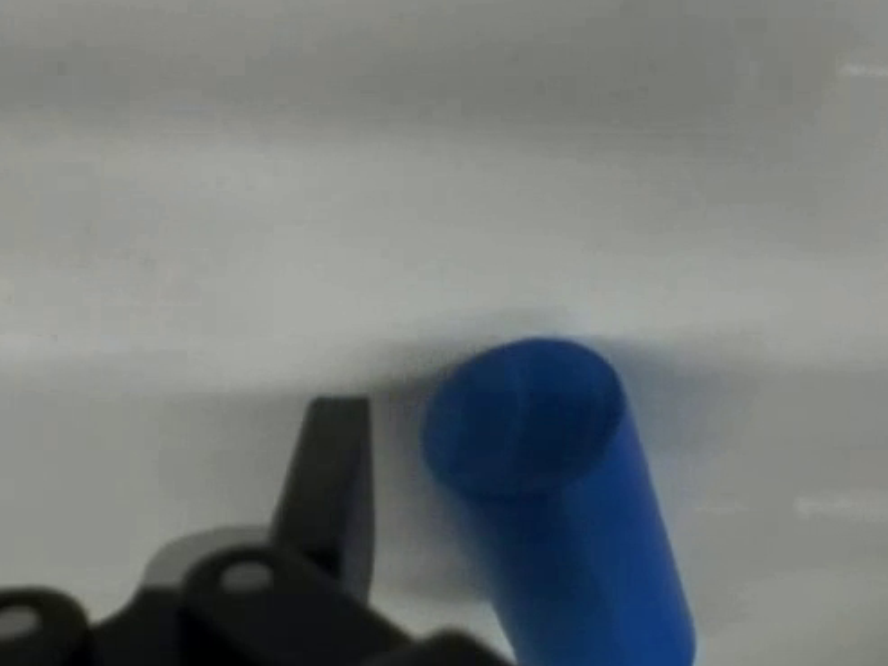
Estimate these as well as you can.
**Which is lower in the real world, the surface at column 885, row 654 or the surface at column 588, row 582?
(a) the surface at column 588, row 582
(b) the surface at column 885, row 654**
b

